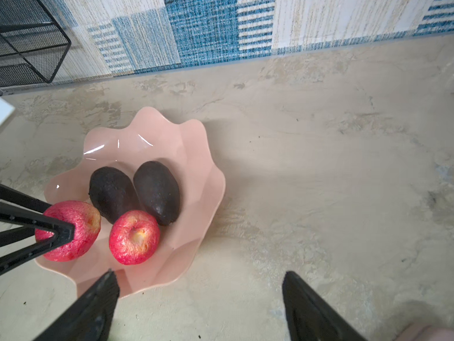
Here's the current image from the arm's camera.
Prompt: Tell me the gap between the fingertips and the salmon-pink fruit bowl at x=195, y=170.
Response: 20 cm

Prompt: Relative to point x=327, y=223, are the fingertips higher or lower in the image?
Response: lower

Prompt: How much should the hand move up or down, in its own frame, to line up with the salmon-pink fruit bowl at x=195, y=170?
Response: down by 4 cm

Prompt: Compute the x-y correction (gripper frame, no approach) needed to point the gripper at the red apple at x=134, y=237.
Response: left by 7 cm, then down by 7 cm

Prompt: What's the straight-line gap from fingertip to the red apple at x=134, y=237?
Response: 15 cm

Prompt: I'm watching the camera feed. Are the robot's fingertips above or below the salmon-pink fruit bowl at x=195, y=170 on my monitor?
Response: below

